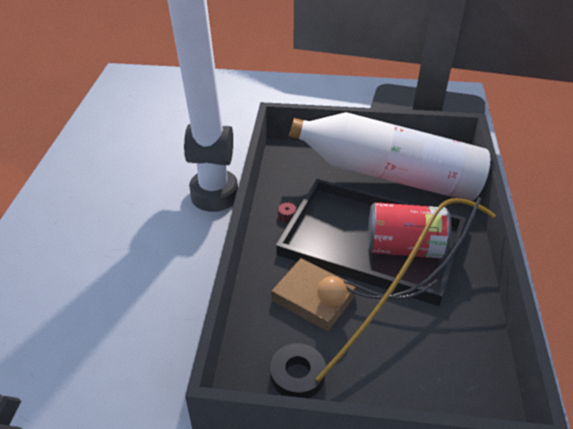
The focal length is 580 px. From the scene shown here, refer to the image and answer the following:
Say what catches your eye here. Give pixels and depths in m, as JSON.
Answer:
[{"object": "ball", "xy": [331, 291], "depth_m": 0.760}, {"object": "box", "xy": [305, 297], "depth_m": 0.798}, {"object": "gear", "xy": [286, 212], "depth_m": 0.930}, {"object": "can", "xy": [406, 230], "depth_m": 0.833}]

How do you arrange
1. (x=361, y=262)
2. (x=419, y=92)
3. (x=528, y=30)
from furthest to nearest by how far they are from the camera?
1. (x=419, y=92)
2. (x=528, y=30)
3. (x=361, y=262)

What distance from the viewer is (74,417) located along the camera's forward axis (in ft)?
2.267

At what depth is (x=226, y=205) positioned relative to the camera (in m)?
0.954

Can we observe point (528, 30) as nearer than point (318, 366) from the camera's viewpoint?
No

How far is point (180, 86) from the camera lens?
1.256 metres

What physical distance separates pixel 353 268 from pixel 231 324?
0.190 m

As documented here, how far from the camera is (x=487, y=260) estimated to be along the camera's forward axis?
88.1 centimetres

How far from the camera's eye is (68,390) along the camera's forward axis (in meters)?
0.718

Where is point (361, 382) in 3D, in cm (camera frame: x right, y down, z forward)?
(9.2, 20.8, 72.8)

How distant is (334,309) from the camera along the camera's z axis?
30.83 inches

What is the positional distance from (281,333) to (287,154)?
39.9 cm

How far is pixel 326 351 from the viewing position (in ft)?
2.495

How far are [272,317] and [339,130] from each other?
0.310 meters

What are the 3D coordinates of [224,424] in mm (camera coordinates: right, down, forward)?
(-71, 241, 666)

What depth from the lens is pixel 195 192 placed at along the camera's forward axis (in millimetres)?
945

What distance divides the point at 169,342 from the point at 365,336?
0.854 feet

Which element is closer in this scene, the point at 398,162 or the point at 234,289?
the point at 234,289
